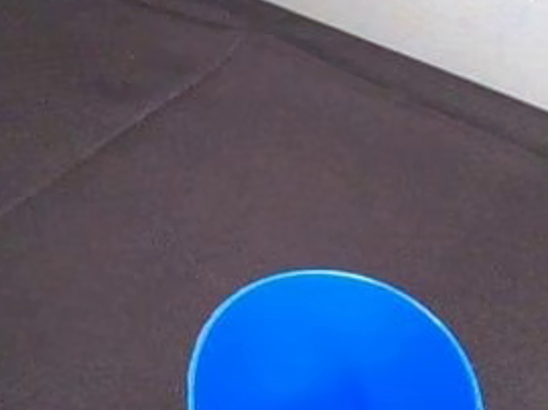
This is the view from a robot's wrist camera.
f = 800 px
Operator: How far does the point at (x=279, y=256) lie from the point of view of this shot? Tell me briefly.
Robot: The point at (x=279, y=256) is at a depth of 303 millimeters.
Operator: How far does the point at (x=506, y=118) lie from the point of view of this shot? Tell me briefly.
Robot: The point at (x=506, y=118) is at a depth of 378 millimeters.
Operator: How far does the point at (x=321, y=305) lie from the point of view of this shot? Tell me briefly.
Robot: The point at (x=321, y=305) is at a depth of 177 millimeters.
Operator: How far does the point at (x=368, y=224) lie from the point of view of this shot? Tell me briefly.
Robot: The point at (x=368, y=224) is at a depth of 318 millimeters.
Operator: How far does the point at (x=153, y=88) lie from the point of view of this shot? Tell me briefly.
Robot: The point at (x=153, y=88) is at a depth of 382 millimeters.
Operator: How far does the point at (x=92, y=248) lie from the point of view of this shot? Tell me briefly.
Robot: The point at (x=92, y=248) is at a depth of 300 millimeters.
